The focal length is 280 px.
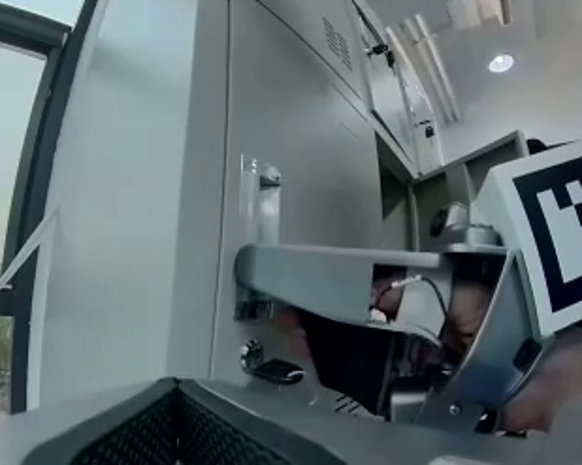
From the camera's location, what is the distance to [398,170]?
58.4 cm

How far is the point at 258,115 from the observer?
0.209 m

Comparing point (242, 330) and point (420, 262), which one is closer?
point (420, 262)

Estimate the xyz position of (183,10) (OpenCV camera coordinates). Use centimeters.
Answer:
(-6.9, -17.8, 18.2)

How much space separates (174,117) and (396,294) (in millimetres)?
155

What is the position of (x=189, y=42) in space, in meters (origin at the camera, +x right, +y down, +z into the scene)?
(-0.059, -0.132, 0.166)

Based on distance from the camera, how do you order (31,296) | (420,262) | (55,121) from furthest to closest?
(55,121), (31,296), (420,262)

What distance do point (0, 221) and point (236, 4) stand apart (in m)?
0.847

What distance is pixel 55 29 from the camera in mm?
596

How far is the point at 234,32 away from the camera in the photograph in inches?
7.95

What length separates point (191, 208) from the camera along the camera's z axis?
0.148 metres

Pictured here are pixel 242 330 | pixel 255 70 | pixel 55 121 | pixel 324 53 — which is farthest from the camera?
pixel 55 121

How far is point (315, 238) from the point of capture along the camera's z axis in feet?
0.842

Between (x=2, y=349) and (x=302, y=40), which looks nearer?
(x=302, y=40)

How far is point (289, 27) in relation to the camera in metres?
0.281

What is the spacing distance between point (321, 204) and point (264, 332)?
0.432ft

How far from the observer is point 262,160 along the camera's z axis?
8.05 inches

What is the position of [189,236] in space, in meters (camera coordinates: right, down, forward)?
(-0.053, 0.002, 0.145)

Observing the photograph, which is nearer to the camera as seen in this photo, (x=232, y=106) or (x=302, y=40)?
(x=232, y=106)

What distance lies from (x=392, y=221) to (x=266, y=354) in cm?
55.2

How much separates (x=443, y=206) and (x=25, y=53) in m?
1.270

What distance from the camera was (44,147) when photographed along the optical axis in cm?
56.2

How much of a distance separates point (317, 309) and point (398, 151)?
1.593 ft
